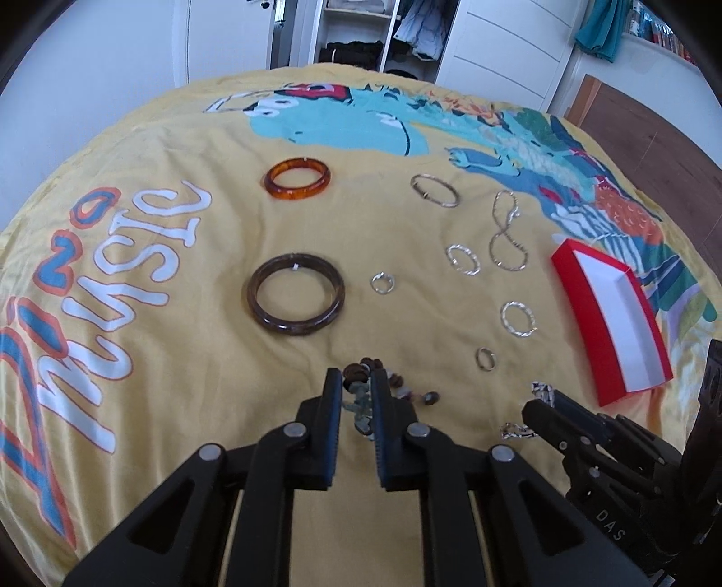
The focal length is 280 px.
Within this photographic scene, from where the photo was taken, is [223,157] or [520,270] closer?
[520,270]

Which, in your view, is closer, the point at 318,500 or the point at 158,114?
the point at 318,500

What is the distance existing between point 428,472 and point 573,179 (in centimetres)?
86.4

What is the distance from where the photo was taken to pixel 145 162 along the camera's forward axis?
27.8 centimetres

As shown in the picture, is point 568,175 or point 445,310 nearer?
point 445,310

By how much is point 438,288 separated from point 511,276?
0.330ft

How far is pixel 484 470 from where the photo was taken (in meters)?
0.06

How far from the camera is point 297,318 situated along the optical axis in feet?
0.63

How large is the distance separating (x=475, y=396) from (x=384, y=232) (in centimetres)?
17.1

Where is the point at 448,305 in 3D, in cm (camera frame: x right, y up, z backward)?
(7.7, -0.1, -22.7)

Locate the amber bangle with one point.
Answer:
(297,177)

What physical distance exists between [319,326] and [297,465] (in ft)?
0.42

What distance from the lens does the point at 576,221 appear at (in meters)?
0.37

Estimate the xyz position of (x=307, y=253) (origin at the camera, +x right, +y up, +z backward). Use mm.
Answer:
(-43, 44, -232)

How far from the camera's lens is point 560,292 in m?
0.26

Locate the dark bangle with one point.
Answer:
(296, 301)

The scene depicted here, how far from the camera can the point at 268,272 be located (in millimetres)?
211

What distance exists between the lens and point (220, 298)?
189mm

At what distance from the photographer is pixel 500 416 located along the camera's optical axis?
0.567ft
